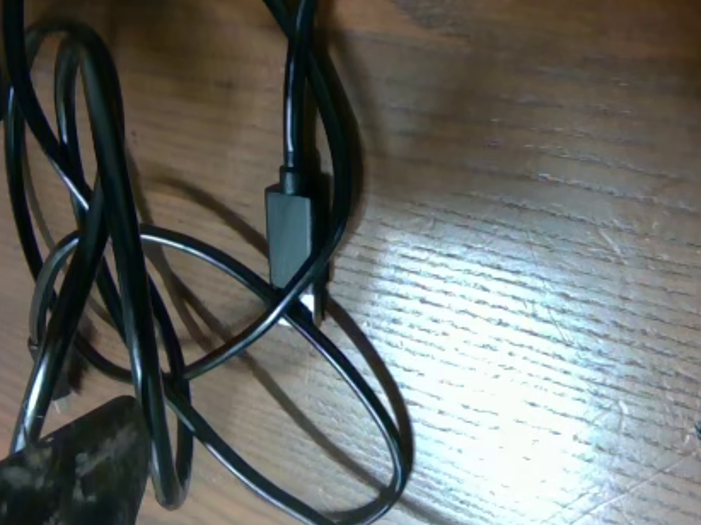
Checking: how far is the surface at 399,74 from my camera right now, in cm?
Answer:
Approximately 12.0 cm.
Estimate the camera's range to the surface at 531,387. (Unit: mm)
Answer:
131 mm from the camera.
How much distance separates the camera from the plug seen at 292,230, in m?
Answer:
About 0.138 m from the camera.
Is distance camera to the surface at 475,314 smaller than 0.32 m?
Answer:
Yes.
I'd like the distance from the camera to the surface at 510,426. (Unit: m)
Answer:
Roughly 0.138 m from the viewpoint.
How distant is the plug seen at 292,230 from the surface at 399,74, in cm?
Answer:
Somewhere around 4.6 cm.
